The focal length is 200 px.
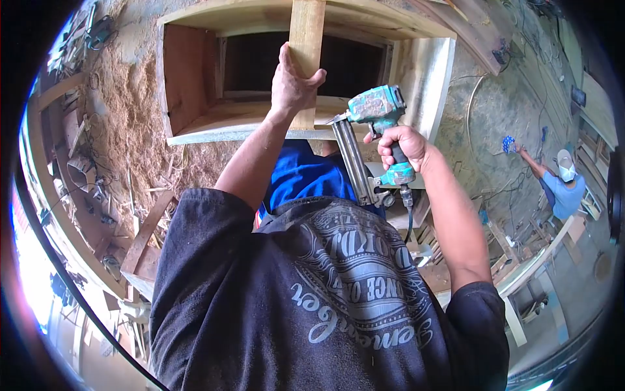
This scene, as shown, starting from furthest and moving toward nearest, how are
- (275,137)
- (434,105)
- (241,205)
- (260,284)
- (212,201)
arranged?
(434,105) > (275,137) > (241,205) > (212,201) > (260,284)

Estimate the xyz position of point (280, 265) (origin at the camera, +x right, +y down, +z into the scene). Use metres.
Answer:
(-0.046, 0.080, 0.223)

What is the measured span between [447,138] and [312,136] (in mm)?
1320

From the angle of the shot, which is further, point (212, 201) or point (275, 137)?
point (275, 137)

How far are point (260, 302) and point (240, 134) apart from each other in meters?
0.367

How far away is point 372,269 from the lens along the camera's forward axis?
0.765ft

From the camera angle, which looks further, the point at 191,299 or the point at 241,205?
the point at 241,205

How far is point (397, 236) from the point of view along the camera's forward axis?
33.0 centimetres

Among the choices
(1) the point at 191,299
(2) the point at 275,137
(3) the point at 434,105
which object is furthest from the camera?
(3) the point at 434,105

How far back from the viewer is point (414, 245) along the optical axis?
1207 millimetres

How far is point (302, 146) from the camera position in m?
0.571

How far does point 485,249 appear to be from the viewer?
0.801ft

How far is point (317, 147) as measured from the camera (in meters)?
1.213

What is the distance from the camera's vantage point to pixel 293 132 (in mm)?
430

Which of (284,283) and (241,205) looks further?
(241,205)

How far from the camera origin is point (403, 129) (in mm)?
321

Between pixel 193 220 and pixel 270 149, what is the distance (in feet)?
0.556

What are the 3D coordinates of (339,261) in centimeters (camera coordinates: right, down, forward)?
(2.8, 9.1, 27.3)

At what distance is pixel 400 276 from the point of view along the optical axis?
24.6cm

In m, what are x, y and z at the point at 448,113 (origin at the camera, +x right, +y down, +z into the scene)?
(0.905, -0.588, 1.091)

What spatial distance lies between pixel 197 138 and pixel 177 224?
28.4 centimetres

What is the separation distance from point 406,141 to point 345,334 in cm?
31.3

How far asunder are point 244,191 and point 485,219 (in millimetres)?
2366
